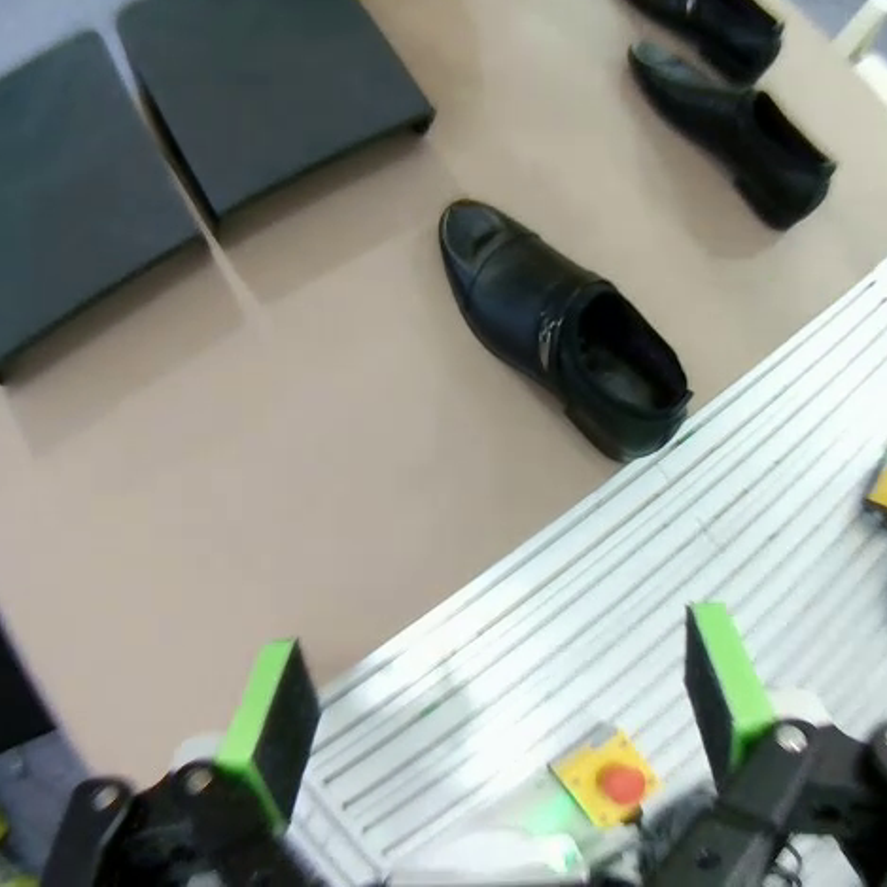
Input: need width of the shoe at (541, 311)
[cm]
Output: 9.5 cm
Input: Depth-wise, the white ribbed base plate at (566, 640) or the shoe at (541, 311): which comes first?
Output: the shoe
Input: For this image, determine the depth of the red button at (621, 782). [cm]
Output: 54.3 cm
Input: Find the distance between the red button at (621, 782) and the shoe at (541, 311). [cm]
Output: 40.4 cm
